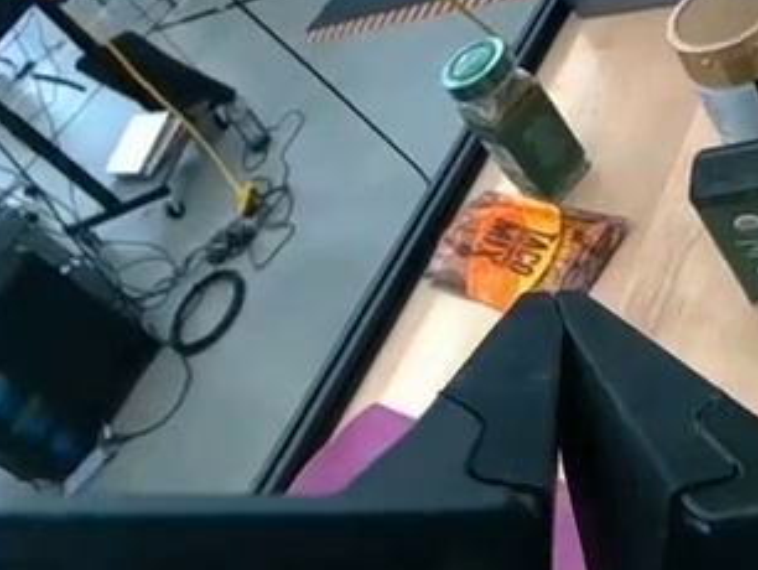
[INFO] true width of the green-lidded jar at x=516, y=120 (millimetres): 50
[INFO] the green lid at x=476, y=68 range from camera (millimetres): 478
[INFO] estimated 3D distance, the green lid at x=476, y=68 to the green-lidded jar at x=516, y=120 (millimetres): 40
